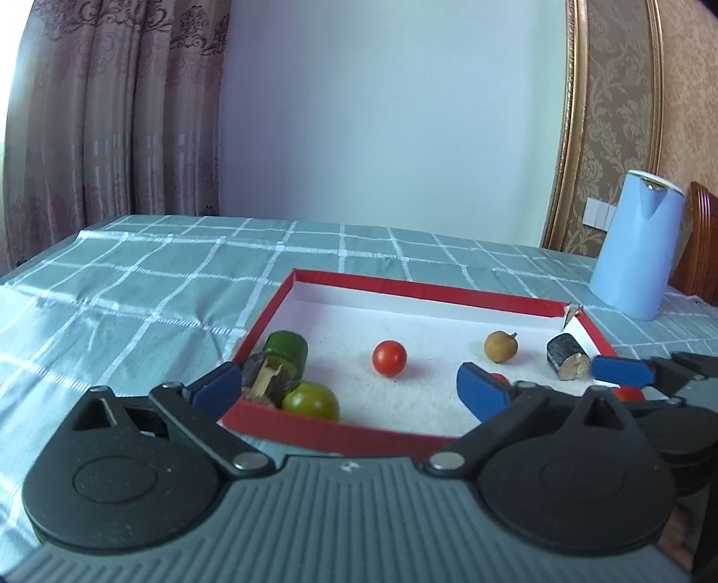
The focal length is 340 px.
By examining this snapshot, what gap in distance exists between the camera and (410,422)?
20.6cm

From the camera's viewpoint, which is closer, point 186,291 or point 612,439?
point 612,439

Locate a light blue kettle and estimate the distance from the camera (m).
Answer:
(635,244), 0.380 m

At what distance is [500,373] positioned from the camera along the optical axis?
0.848ft

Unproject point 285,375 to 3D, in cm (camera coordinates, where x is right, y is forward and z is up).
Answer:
(-4.0, 20.0, -5.7)

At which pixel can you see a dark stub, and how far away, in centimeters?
(566, 363), 23.9 centimeters

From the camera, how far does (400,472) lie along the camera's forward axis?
0.188 ft

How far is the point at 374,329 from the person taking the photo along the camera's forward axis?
1.002 ft

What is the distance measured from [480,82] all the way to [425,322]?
0.955 m

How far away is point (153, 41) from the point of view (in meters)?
0.648

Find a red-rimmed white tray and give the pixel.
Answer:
(404, 287)

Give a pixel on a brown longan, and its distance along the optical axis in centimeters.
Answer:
[501,346], 26.2 centimeters

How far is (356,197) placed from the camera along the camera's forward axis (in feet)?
3.727

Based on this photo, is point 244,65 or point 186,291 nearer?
point 186,291

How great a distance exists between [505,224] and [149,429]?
1.152m

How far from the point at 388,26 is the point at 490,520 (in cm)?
123.2

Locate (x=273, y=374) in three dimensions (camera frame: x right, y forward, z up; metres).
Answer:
(-0.046, 0.193, -0.054)

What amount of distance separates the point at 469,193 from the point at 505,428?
108.4 centimetres

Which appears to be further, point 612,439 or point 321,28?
point 321,28

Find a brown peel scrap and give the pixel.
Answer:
[265, 379]

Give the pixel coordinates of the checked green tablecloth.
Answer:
(135, 287)

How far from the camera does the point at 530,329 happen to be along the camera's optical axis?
0.325m

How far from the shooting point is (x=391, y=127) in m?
1.015
